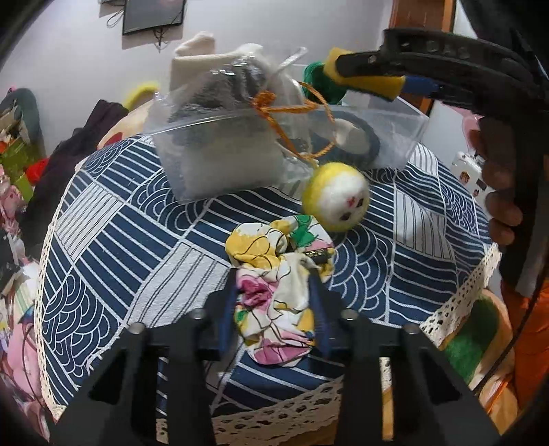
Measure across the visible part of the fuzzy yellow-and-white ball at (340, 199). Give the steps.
True span ≈ 4.5 cm
Opposite edges: (308, 181), (365, 214)
Span in pixels = √((365 − 308)² + (214 − 181)²) = 66 px
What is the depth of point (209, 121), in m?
0.11
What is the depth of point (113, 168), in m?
0.18
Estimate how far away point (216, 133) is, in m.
0.12
